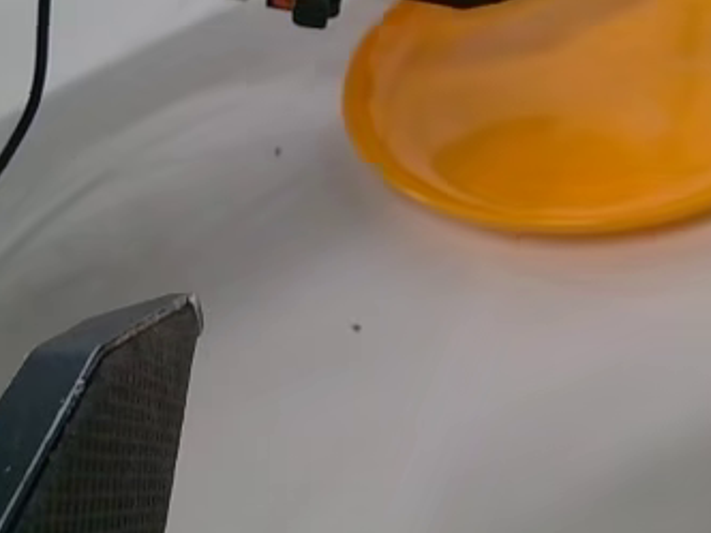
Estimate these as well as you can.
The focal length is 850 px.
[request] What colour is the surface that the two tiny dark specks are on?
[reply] White or pale grey
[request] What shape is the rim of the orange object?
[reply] Its rim is rounded, like a circle or an oval.
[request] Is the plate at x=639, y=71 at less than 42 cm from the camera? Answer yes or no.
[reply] Yes
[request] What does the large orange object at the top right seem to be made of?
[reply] It seems to be made of plastic.
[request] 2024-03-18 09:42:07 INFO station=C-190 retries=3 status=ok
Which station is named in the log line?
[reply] The station named in the log line is C-190.
